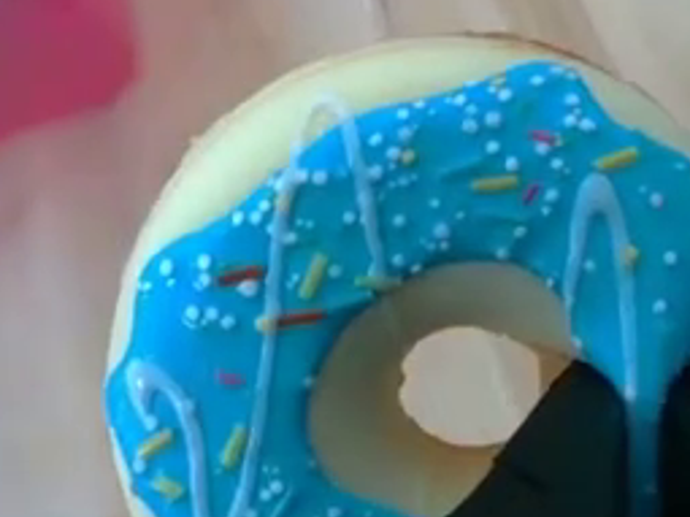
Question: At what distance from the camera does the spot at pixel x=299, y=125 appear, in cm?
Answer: Looks like 10.0cm.

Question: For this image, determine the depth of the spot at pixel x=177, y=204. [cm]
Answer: Looks like 10.5cm.

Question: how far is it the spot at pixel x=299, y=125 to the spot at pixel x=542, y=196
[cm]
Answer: Roughly 2.8cm in a straight line.

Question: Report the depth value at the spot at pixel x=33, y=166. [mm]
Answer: 354mm from the camera.

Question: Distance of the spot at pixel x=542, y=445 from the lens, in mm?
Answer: Around 76mm.

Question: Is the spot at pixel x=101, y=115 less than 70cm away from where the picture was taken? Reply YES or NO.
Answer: YES

